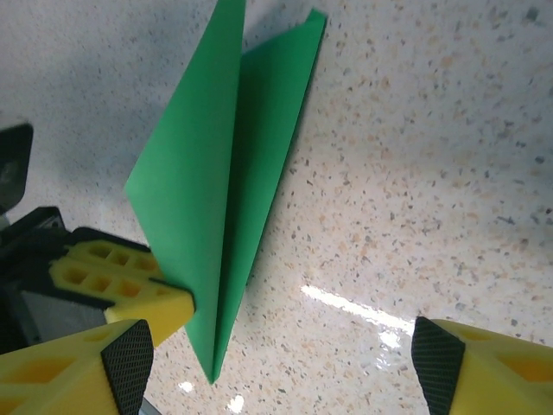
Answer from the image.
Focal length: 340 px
At what distance from the camera does the folded paper at (217, 181) appear? In cm, please.
Answer:
14.6
Of the spot at pixel (61, 85) and the spot at pixel (414, 29), which lies nearer to the camera?
Answer:
spot at pixel (414, 29)
need distance the folded paper at (217, 181) to the spot at pixel (261, 147)
In cm, please.
Answer:
4.7
Pick the nearer of the spot at pixel (261, 147) and the spot at pixel (478, 299).
Answer:
spot at pixel (478, 299)
distance from the spot at pixel (414, 29) to the spot at pixel (478, 299)? In cm, please.
Answer:
10.9
Does the spot at pixel (504, 347) sit beyond the 5 cm mark from the camera? (yes/no)
Answer:
Yes
The spot at pixel (24, 324) to the spot at pixel (454, 31), how far? In cm, please.
Answer:
20.6
